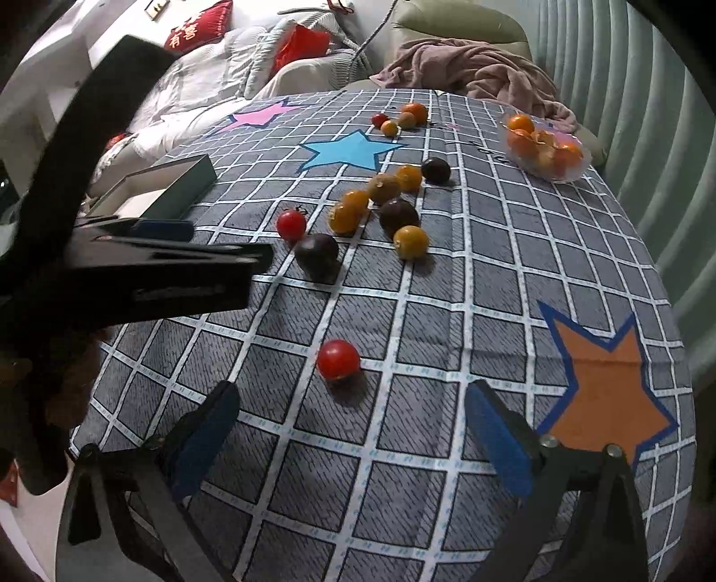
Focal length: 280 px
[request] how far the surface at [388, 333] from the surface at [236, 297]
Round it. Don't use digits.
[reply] Eight centimetres
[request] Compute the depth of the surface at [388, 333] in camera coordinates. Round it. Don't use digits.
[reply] Fourteen centimetres
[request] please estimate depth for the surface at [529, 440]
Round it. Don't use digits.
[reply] Six centimetres
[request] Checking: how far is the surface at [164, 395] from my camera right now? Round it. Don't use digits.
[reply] Thirteen centimetres
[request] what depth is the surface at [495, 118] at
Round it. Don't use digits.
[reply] Thirty-six centimetres
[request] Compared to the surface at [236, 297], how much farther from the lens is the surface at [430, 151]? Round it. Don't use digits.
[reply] Sixteen centimetres
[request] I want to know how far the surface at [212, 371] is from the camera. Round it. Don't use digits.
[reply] Fourteen centimetres
